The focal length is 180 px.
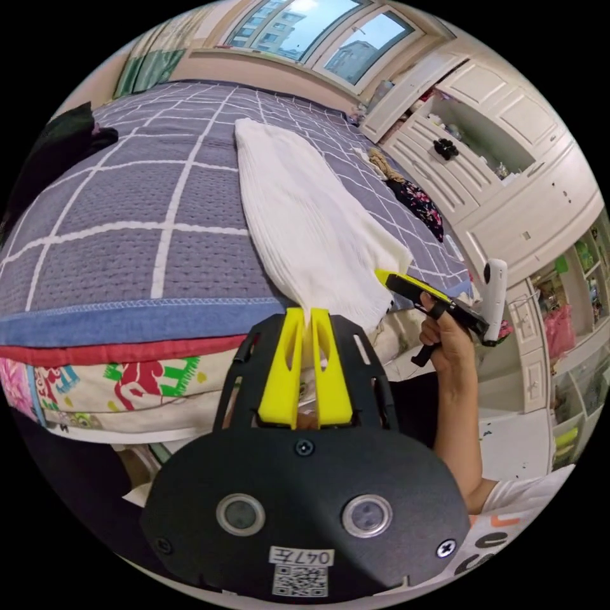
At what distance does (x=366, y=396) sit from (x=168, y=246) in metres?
0.193

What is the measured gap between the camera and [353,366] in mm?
79

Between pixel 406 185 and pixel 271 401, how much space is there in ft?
3.496

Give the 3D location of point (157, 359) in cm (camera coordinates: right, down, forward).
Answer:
(-11.0, 3.7, 10.1)

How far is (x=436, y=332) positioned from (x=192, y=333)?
305mm

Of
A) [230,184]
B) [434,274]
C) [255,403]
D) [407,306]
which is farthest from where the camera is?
[434,274]

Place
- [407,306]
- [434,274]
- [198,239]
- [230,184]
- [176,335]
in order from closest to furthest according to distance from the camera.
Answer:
[176,335] → [198,239] → [230,184] → [407,306] → [434,274]

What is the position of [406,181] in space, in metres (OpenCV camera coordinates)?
(0.553, -0.710, 0.750)

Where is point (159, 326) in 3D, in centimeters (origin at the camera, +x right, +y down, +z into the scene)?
(-11.1, 1.3, 10.5)

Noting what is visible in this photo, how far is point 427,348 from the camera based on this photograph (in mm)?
245

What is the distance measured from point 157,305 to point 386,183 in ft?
3.106

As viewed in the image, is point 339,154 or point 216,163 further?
point 339,154

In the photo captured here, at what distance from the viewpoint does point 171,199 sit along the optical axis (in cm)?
14.9

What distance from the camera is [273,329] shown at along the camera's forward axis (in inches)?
3.95

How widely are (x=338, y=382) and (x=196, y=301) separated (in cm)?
12.4

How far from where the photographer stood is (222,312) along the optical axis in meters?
0.138

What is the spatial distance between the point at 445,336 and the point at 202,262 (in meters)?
0.303

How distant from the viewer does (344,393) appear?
0.226 ft

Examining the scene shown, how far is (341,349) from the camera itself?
0.089 m

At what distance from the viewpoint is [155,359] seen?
99mm

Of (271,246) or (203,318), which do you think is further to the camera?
(271,246)

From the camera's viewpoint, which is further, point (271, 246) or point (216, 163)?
point (216, 163)

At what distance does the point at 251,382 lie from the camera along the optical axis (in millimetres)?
71
